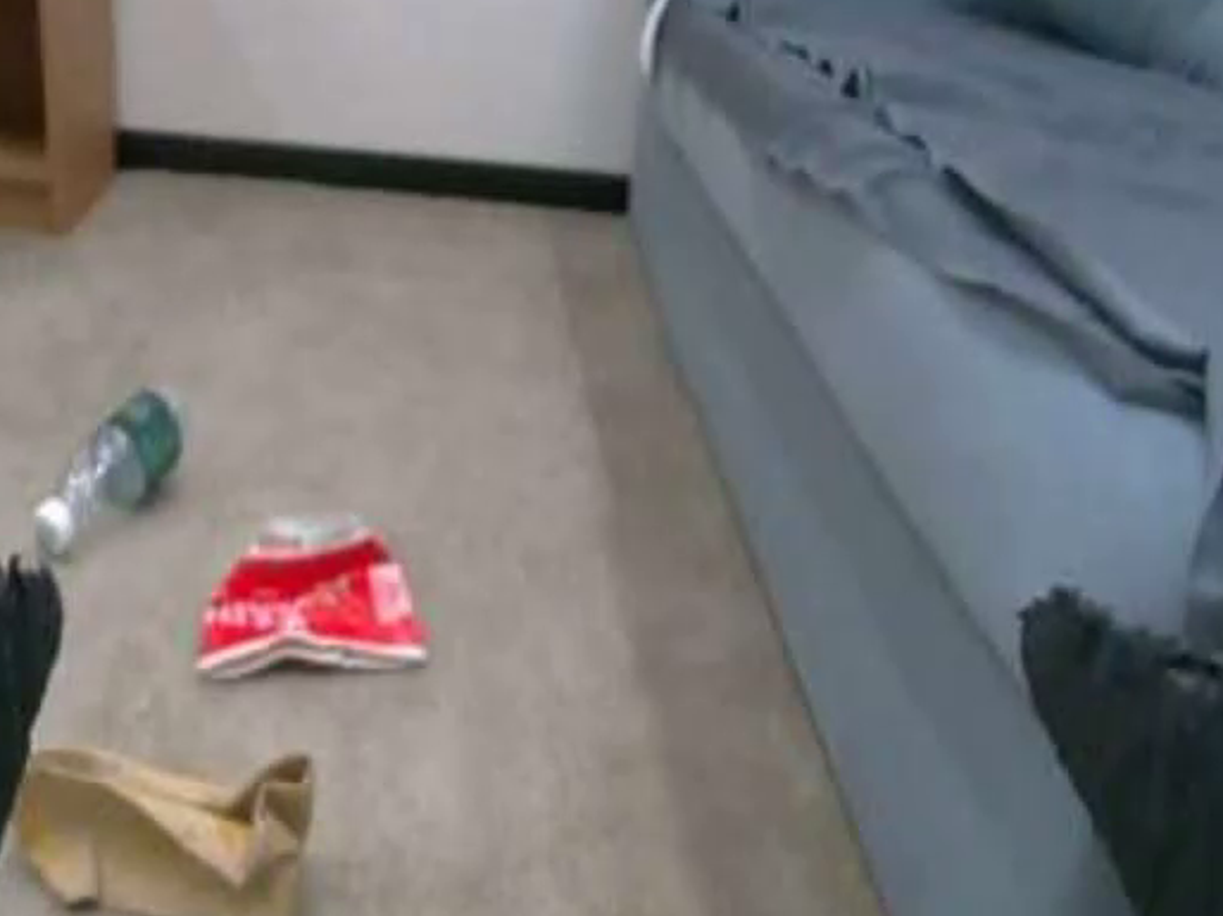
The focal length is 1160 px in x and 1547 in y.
length (the red-white snack packet): 15 cm
line length the red-white snack packet at (x=317, y=591) to the bottle at (x=120, y=472): 22 cm
